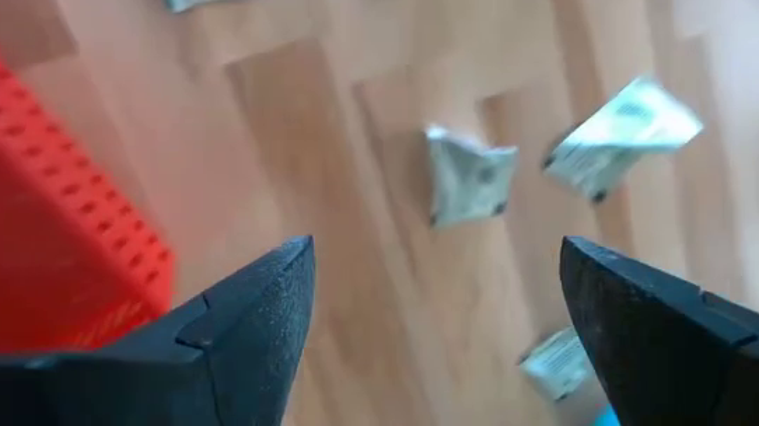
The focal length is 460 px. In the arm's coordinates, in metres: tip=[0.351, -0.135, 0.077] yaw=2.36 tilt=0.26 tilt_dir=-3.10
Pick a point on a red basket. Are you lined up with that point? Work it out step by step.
Red basket: pixel (59, 259)
Spot straight below the gripper: (389, 185)
Offset right in the image ≈ -0.124 m
Offset up in the image ≈ -0.021 m
Image right, in the arm's axes = (cos(yaw), sin(yaw)) = (cos(2.36), sin(2.36)) = (-0.710, 0.704)
Image up, in the arm's axes = (-sin(yaw), cos(yaw)) = (-0.704, -0.710)
Move = offset right × image right + offset up × image up = -0.124 × (-0.710, 0.704) + (-0.021) × (-0.704, -0.710) = (0.103, -0.072) m
Goal = tip + move = (0.351, -0.135) + (0.103, -0.072) = (0.454, -0.207) m
Distance to move = √(0.103² + (-0.072)²) = 0.126 m
Lined up (within 0.02 m)? 0.126 ≥ 0.02, so no
